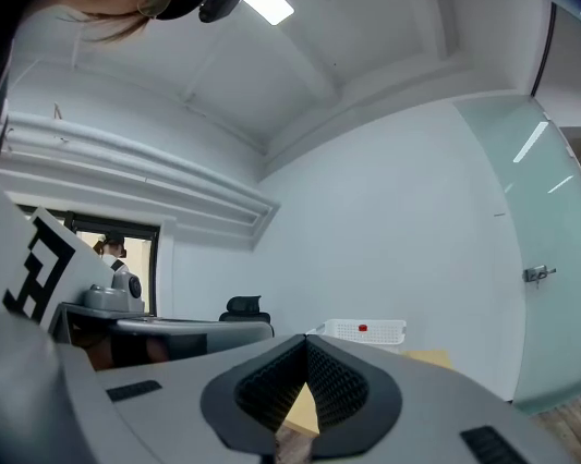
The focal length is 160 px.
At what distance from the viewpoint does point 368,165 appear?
49.95 inches

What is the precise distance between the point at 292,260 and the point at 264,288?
49.7 centimetres

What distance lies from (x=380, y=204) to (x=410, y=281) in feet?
1.997

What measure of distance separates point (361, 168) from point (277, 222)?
101.0 centimetres

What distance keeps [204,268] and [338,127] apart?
6.890 ft

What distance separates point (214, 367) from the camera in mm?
66

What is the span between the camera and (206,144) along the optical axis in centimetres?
179.6

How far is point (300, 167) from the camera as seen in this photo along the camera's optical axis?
177.6cm

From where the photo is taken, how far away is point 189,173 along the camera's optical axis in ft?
3.900

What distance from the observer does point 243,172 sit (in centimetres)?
210.9

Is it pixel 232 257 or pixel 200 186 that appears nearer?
pixel 200 186

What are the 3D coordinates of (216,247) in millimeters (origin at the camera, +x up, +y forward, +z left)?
(-157, 1700, 791)

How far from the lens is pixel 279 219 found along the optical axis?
5.944 feet

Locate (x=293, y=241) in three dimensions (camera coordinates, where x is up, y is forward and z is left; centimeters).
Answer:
(-9.1, 162.3, -3.1)

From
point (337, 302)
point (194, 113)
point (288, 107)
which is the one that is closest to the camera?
point (337, 302)

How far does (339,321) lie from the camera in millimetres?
707

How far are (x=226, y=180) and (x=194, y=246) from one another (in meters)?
0.719

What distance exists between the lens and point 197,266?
1.507 m

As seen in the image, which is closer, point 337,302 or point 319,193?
point 337,302

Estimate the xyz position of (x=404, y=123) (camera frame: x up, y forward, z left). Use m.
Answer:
(0.970, 1.113, -0.947)

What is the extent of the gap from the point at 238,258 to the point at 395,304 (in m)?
1.626

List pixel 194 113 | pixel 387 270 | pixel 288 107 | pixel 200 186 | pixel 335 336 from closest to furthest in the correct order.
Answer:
pixel 335 336
pixel 387 270
pixel 200 186
pixel 194 113
pixel 288 107
